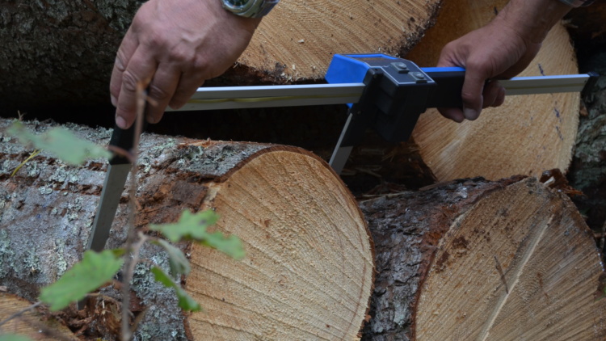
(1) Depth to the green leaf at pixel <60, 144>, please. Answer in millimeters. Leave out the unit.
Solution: 700
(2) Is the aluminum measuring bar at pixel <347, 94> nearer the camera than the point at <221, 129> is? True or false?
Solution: True.
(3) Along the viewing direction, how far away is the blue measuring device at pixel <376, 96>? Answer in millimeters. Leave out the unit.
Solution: 1118
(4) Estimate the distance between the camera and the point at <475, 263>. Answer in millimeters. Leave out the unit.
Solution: 1128
